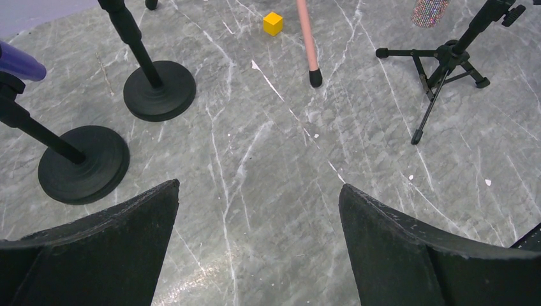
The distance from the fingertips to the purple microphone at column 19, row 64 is 32.7 cm.
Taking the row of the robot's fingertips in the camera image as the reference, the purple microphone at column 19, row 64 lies above it.
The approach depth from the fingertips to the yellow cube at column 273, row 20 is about 39.6 cm.
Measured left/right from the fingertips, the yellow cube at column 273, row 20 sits 0.8 cm right.
